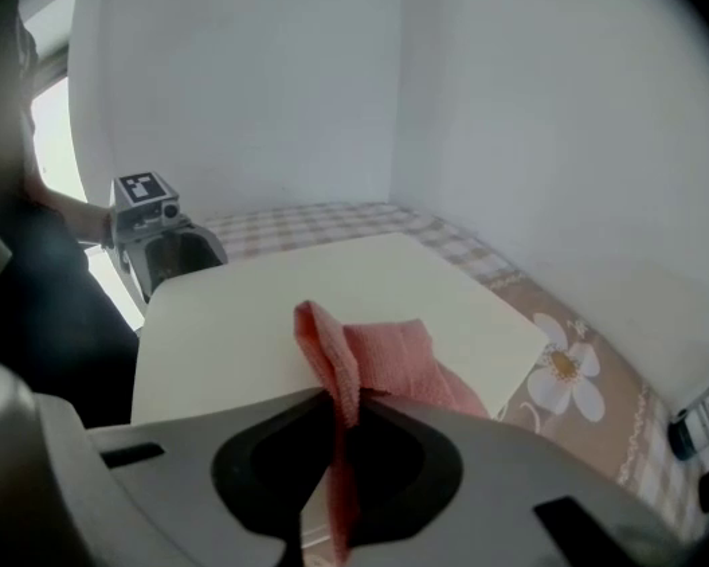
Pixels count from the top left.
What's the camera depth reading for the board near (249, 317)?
153 millimetres
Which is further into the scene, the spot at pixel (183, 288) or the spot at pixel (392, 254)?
the spot at pixel (392, 254)
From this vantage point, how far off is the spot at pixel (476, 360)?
133 millimetres
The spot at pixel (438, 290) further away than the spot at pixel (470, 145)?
no
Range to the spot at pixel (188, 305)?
154 millimetres
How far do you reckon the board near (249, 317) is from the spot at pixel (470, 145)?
588 millimetres
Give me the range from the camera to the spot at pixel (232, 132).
450 millimetres
